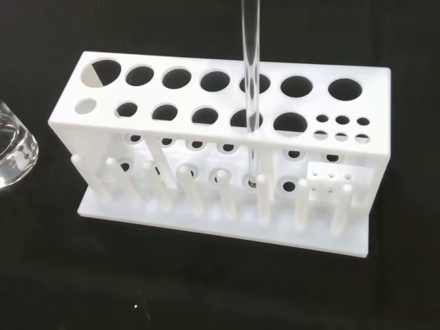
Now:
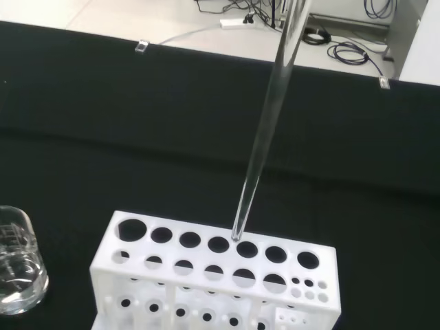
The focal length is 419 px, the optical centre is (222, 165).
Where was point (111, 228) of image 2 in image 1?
[76, 74]
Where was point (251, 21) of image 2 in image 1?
out of view
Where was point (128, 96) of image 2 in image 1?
out of view
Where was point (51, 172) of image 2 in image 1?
[45, 29]
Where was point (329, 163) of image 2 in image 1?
out of view
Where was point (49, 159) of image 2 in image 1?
[44, 14]
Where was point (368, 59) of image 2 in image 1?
out of view
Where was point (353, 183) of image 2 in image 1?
out of view
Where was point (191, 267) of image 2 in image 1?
[176, 112]
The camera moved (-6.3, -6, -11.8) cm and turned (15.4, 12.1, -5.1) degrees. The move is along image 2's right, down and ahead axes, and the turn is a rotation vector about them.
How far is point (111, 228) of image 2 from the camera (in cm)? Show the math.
Same point in image 1: (76, 74)
Lens distortion: small
Corrected for the turn = (76, 74) rotated by (-15.4, -12.1, 5.1) degrees = (-23, 167)
Parallax in x = -23 − 111 = -134 px
Pixels from centre = -23 − 222 = -245 px
Depth = (focal length × move right − pixels from centre × move ahead) ÷ parallax = (419 × (-6.3) − (-245) × (-11.8)) ÷ (-134) = (-2639.7 − 2891) ÷ (-134) = -5530.7 ÷ (-134) = 41.3 cm
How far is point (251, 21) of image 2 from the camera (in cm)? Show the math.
Same point in image 1: out of view, so can't triangulate
Depth ≈ 282.2 cm
